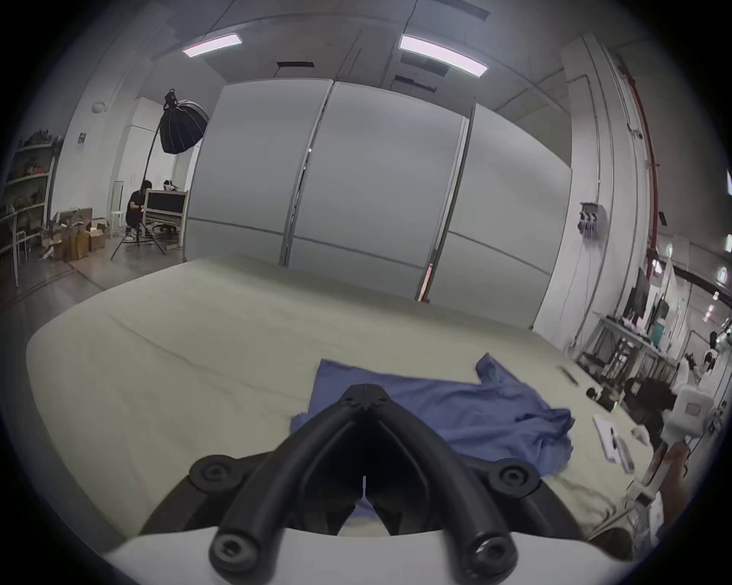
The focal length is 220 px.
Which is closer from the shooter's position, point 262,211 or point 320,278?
point 320,278

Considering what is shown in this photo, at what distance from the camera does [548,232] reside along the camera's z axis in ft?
4.595

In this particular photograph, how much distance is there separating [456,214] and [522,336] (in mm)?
911

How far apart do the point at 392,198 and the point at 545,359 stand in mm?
1301

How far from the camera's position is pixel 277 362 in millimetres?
416

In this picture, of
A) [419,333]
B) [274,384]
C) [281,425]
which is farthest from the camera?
[419,333]

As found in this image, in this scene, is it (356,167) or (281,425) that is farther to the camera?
(356,167)

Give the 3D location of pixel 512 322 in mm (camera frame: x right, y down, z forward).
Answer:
(1314, 263, 1646)

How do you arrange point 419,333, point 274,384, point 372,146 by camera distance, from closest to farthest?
point 274,384 → point 419,333 → point 372,146

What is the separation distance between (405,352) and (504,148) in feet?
5.603

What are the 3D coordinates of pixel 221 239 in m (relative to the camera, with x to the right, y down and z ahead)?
(-1.101, -0.410, 1.386)

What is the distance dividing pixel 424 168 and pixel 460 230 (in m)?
0.505

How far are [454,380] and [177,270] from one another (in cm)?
103.0

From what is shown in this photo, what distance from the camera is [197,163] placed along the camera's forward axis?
3.878 feet

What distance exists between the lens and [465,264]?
1475 millimetres

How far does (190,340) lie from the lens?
36.7 centimetres

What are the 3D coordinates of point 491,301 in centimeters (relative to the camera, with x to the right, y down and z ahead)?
(101.7, 6.5, 157.1)

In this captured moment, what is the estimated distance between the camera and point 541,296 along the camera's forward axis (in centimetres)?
158.0

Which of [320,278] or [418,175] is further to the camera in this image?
[418,175]

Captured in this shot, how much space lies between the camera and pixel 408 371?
1.671 feet

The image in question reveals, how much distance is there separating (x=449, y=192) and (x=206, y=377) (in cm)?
159.4

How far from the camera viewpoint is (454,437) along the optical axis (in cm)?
31.3

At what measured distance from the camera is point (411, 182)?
1.312 metres
